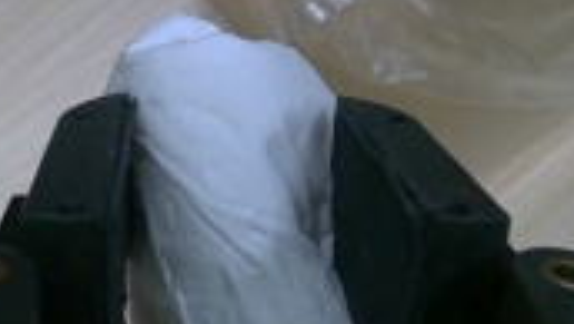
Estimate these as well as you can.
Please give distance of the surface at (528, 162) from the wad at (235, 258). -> Roughly 8.3 in.
